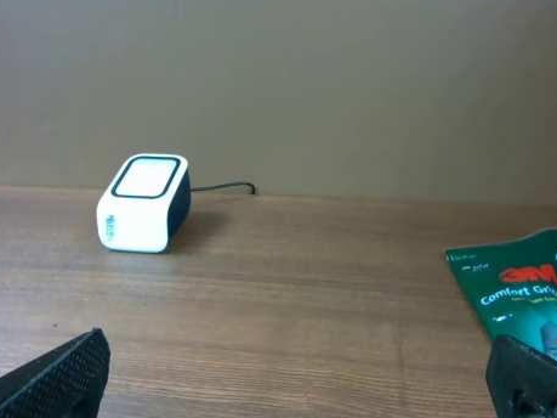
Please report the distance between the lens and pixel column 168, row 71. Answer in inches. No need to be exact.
I'd estimate 23 in.

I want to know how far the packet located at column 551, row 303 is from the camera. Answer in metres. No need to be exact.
0.36 m, roughly.

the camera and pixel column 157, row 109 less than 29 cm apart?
Nope.

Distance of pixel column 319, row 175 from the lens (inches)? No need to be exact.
Somewhere near 25 in.

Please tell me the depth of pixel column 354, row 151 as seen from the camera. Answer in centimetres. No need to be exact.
60 cm from the camera.

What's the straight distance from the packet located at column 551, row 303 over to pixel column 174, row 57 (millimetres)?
My estimate is 556 mm.

